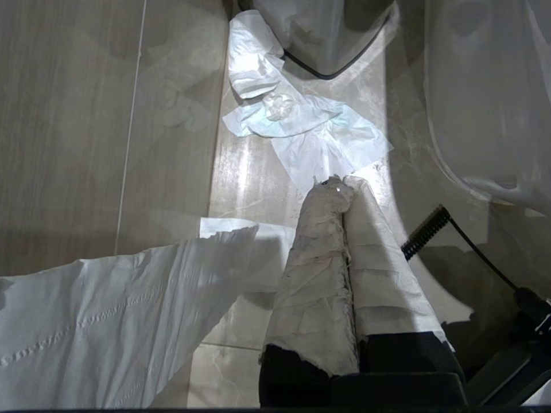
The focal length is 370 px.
Prompt: What's the range from the camera to the surface at (156, 381), in centimetres? Answer in JSON.
Response: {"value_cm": 22.3}

Prompt: How far is the surface at (232, 367) from the floor at (48, 114), in centimetres? Answer in JSON.
Response: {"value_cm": 50.2}

Prompt: For the log: distance between the surface at (11, 328) and the surface at (491, 273), in centimetres? Answer in JSON.
Response: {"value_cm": 64.4}

Prompt: I want to know how far the floor at (48, 114) is from the camera. Answer in centimetres. Answer in JSON.
Response: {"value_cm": 24.7}

Prompt: Give the 3D distance separating the surface at (170, 133) and the surface at (484, 245). Answer in centimetres. Answer in JSON.
Response: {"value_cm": 50.8}

Prompt: How much more distant from the viewpoint is the surface at (232, 367) than the surface at (31, 250), in centimetres? Answer in JSON.
Response: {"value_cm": 37.3}

Prompt: distance from camera to the surface at (11, 328), in centimetres? Answer in JSON.
Response: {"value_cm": 9.9}

Prompt: What's the camera's distance to the surface at (484, 245), in centimetres? Answer in JSON.
Response: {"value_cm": 58.2}

